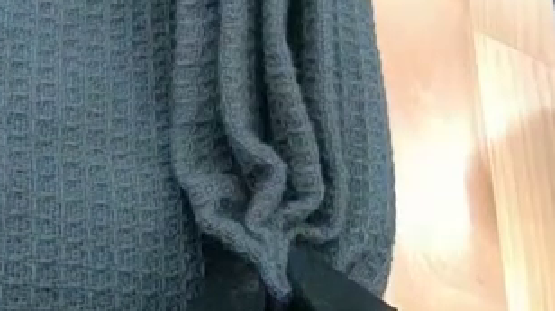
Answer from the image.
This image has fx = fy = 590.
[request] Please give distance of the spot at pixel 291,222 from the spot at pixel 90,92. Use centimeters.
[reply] Just about 4.4 cm.
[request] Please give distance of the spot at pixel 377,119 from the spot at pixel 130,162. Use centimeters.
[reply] Just about 5.3 cm.
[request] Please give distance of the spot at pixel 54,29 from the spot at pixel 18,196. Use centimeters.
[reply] Just about 3.4 cm.
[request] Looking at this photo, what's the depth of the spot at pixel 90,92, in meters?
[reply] Depth: 0.107 m.
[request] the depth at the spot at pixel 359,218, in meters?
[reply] That's 0.115 m.
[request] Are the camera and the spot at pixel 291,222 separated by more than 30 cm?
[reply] No.
